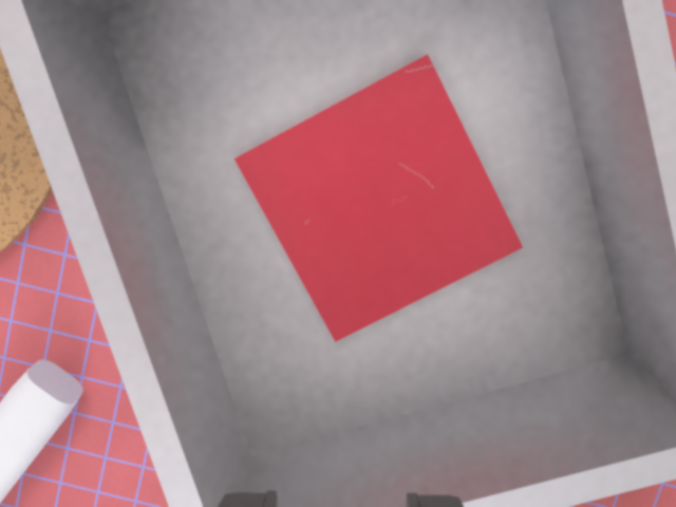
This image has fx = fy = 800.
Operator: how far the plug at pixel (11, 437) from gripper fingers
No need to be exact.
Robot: 10 cm.
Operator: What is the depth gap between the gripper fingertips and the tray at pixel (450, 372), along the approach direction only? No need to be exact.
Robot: 7 cm.
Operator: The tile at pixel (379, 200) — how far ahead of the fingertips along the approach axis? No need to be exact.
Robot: 7 cm.
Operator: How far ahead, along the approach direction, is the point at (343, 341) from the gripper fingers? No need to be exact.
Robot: 7 cm.
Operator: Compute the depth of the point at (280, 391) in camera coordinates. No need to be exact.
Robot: 19 cm.
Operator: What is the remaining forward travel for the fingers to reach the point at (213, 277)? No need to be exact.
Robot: 7 cm.
